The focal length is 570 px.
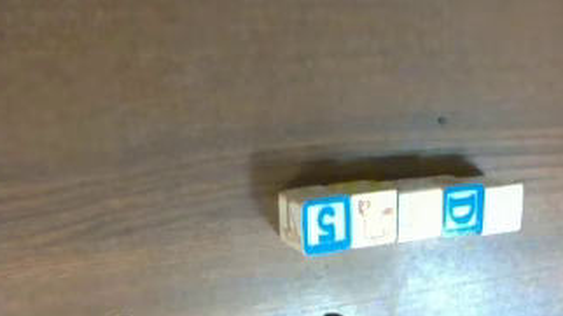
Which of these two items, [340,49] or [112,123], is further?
[340,49]

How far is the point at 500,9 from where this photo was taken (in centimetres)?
38.0

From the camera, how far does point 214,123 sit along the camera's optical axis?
310 mm

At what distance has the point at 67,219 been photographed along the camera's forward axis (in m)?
0.284

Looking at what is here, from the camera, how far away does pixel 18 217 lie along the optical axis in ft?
0.900

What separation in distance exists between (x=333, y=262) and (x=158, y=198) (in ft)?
0.387

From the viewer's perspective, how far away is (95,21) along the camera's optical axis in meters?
0.277

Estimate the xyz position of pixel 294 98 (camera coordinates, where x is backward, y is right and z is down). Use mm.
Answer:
(-328, 7, -34)

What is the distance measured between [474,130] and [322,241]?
0.466 feet

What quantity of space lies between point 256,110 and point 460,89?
5.59 inches

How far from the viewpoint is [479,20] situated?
374mm

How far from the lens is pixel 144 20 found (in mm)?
287

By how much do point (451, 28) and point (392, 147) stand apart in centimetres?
8.5

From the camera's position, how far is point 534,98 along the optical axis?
40.2cm

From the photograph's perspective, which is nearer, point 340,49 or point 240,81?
point 240,81

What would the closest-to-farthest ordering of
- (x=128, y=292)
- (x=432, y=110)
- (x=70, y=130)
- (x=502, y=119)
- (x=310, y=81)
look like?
(x=70, y=130) < (x=128, y=292) < (x=310, y=81) < (x=432, y=110) < (x=502, y=119)

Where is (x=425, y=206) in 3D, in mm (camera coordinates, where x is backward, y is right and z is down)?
(-338, 83, 28)

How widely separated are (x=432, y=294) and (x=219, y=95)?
0.200 metres

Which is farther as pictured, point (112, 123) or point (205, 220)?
point (205, 220)

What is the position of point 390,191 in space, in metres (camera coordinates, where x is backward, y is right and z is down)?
(-0.327, 0.061, 0.019)

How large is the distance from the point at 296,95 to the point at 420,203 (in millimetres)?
95

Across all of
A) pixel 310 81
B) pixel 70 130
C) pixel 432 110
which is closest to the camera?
pixel 70 130

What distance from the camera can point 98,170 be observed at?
288 mm
